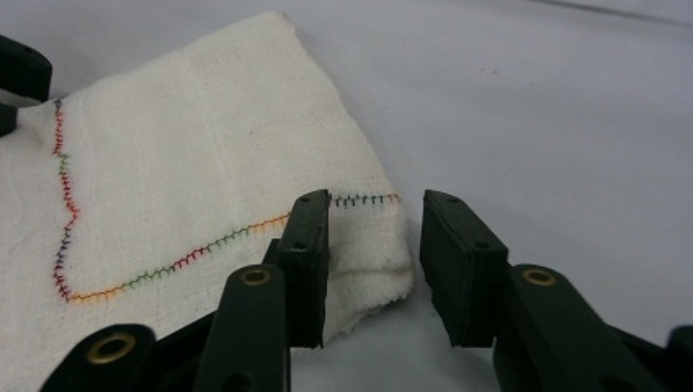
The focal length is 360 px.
Q: Tell me how far into the scene point 285,190 sits, measured from the camera. Measure in m.
A: 0.120
Q: Which is the far one, point 342,275 or point 556,87?
A: point 556,87
Q: Depth estimate for point 384,133, please. Measure in m.
A: 0.139
Q: how much further back is point 74,80 compared to point 203,330
Measure in m.
A: 0.127
Q: depth of point 672,242
Measure in m.
A: 0.103
Q: how far is point 74,80 from point 342,275 in real life
Measure in m.
A: 0.192
